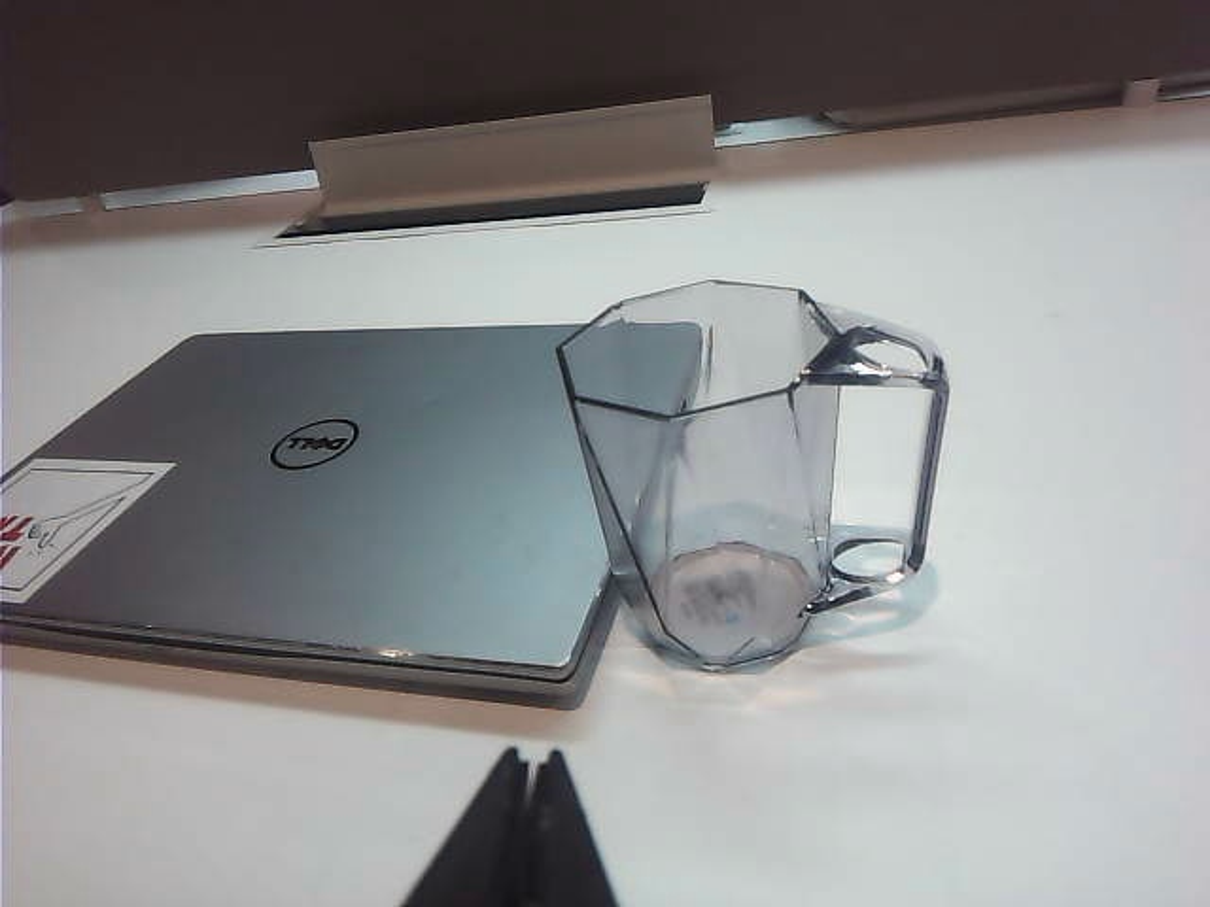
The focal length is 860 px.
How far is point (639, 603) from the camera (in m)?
0.273
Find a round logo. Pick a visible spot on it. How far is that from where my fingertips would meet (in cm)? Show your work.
Where the fingertips would meet: pixel (535, 785), depth ~ 9.6 cm
Round logo: pixel (316, 448), depth ~ 39.2 cm
Forward = object depth - fingertip depth = 39.2 - 9.6 = 29.6 cm
Right of the fingertips ~ -12.7 cm
Down from the fingertips ~ -3.8 cm
Distance = sqrt(forward**2 + right**2 + down**2) = sqrt(29.6**2 + (-12.7)**2 + (-3.8)**2) = 32.4 cm
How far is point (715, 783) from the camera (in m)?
0.241
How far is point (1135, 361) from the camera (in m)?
0.377
